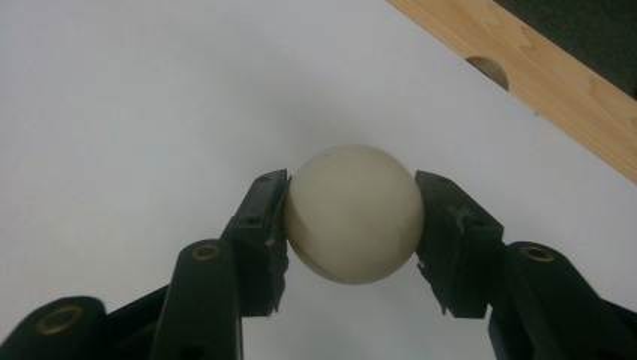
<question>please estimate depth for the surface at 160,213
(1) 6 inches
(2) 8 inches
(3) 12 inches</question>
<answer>(2) 8 inches</answer>
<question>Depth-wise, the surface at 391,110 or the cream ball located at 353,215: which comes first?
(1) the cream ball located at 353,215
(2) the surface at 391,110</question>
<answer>(1) the cream ball located at 353,215</answer>
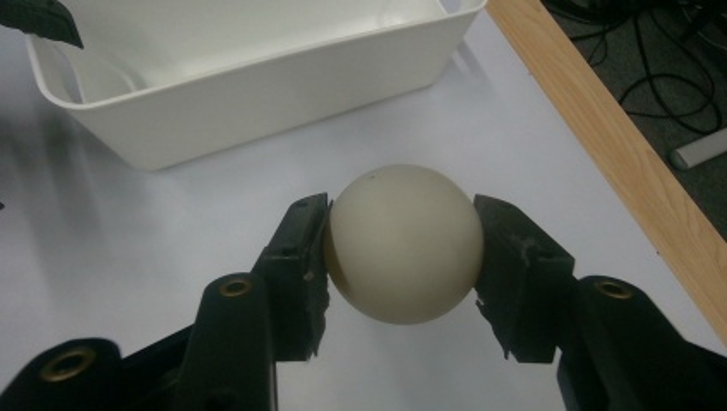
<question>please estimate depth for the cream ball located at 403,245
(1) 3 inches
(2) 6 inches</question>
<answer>(1) 3 inches</answer>
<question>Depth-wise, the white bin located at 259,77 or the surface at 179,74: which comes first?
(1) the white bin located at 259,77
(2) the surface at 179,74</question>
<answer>(1) the white bin located at 259,77</answer>
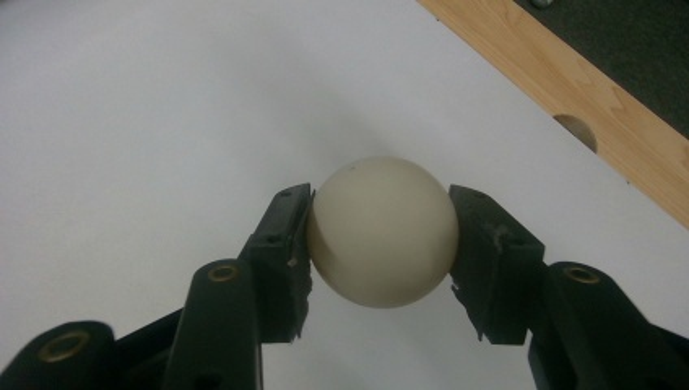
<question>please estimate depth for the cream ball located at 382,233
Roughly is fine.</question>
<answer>3 inches</answer>
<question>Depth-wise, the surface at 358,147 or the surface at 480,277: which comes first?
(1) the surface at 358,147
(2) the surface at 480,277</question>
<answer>(2) the surface at 480,277</answer>
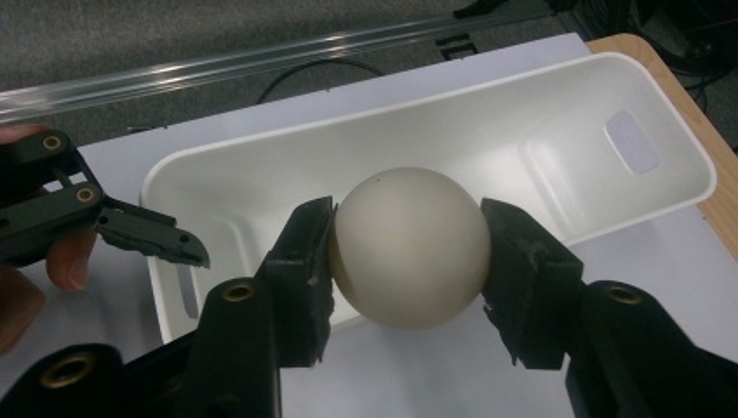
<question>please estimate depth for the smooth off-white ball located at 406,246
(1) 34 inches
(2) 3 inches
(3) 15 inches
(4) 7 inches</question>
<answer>(2) 3 inches</answer>
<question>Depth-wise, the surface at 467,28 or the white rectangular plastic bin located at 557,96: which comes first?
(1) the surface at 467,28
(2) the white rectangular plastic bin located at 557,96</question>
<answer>(2) the white rectangular plastic bin located at 557,96</answer>
